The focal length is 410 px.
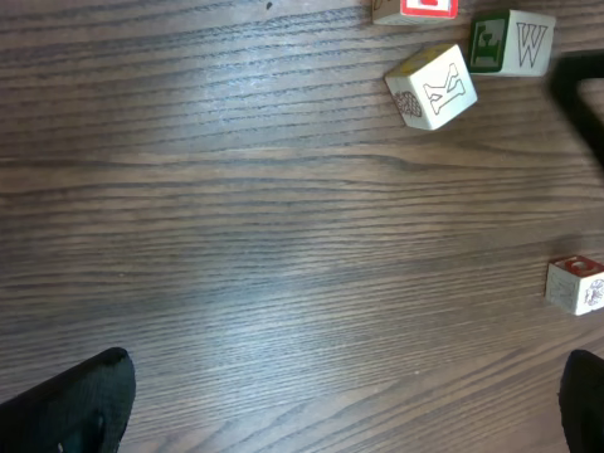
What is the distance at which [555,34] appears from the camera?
9.16 inches

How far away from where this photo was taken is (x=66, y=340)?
212 mm

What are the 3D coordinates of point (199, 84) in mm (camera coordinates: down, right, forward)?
(-65, -46, 192)

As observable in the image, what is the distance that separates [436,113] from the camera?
195mm

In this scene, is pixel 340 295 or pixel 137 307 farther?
pixel 340 295

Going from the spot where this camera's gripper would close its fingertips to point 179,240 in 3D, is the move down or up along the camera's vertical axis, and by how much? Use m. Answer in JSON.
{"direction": "up", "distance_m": 0.027}

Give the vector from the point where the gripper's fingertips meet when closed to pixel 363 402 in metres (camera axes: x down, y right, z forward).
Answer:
(0.087, 0.034, 0.184)

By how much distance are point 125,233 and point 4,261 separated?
1.99 inches

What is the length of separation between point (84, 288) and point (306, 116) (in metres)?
0.137

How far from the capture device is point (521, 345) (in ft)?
1.009

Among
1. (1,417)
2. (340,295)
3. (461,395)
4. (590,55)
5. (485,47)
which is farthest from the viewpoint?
(461,395)

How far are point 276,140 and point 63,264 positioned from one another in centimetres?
11.6

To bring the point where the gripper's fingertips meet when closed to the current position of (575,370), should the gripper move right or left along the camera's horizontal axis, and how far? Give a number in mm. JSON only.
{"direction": "right", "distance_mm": 51}

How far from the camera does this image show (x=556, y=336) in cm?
31.6

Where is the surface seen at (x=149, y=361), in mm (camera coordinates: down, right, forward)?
(73, -81, 227)

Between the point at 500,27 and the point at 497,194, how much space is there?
4.10 inches

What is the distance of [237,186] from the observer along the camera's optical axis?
8.31 inches

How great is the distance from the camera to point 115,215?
200mm

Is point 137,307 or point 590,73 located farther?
point 137,307

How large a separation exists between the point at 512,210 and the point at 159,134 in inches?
8.71

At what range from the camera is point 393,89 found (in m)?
0.212

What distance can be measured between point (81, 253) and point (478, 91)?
228 mm

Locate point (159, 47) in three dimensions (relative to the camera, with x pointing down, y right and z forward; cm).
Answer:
(-7.8, -6.2, 18.4)

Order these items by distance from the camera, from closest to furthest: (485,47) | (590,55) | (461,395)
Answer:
(590,55)
(485,47)
(461,395)

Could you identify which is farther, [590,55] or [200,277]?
[200,277]

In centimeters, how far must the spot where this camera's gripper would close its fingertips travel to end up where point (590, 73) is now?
13.8

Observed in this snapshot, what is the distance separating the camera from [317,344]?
0.253 metres
